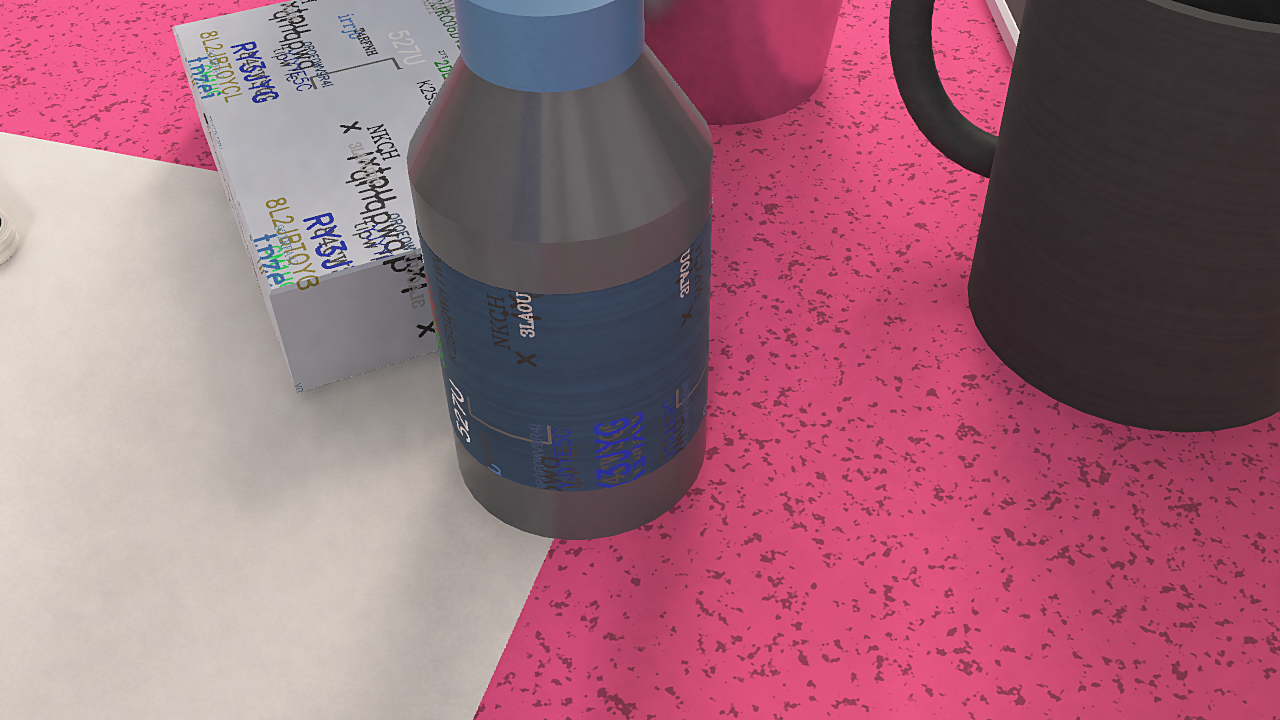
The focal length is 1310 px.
**Estimate depth: point x=1253, y=99.
(A) 223 mm (B) 142 mm (C) 349 mm (D) 547 mm**
(A)

**I need to know: is point x=644, y=618 over 200 mm from the camera?
(A) No (B) Yes**
(B)

**Estimate the camera's range to the bottle at x=567, y=265.
(A) 327 mm (B) 211 mm**
(B)

